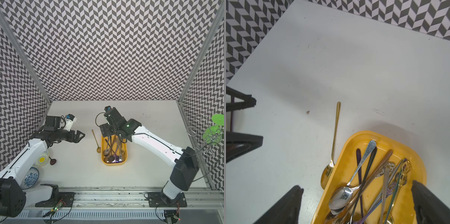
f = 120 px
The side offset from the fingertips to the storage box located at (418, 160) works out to 12.9 centimetres to the right.
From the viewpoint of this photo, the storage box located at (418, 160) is 23.4 centimetres away.
